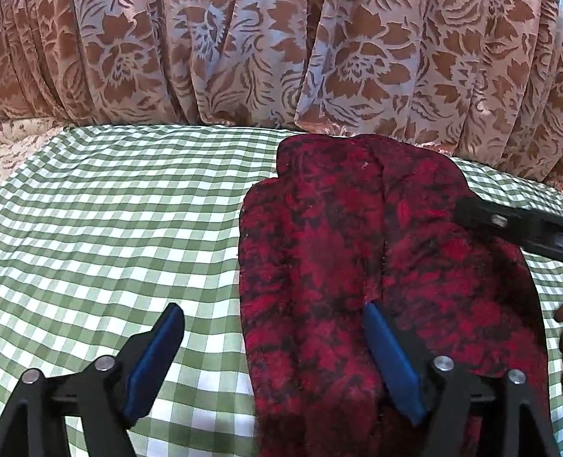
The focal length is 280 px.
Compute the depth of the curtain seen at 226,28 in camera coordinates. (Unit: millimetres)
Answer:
about 369 mm
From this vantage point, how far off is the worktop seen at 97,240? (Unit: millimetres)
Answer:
about 270 mm
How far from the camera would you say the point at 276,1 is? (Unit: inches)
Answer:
about 12.8 in
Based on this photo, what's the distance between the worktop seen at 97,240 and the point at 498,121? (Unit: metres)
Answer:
about 0.692 m
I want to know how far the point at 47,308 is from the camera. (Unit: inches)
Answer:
about 7.7 in
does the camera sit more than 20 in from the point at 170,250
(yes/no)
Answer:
no
